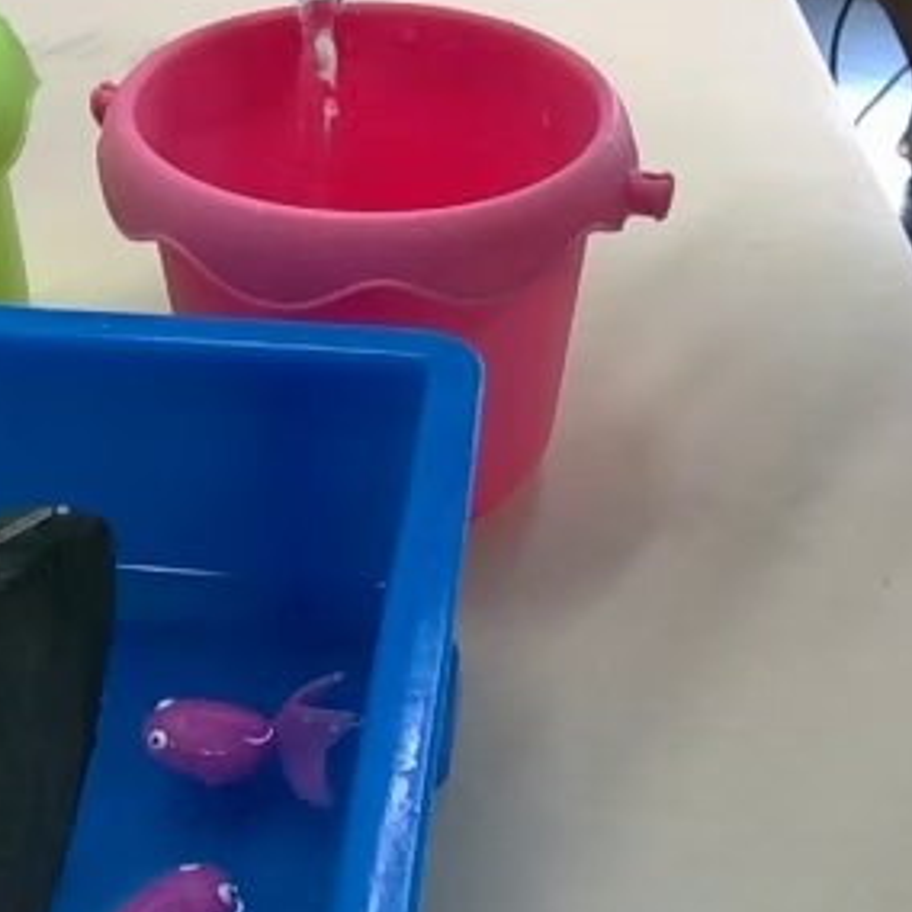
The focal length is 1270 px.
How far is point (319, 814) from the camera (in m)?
0.232
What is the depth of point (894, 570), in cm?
31.2
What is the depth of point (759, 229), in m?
0.437
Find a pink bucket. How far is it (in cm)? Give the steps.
Pixel: (367, 187)
Edge pixels: (177, 39), (574, 323)
Apparent span = √((574 - 177)² + (323 - 39)²) = 488 px
True span ≈ 11.4 cm
Distance = focal length · true span / apparent span = 1270 · 11.4 / 488 = 29.7 cm
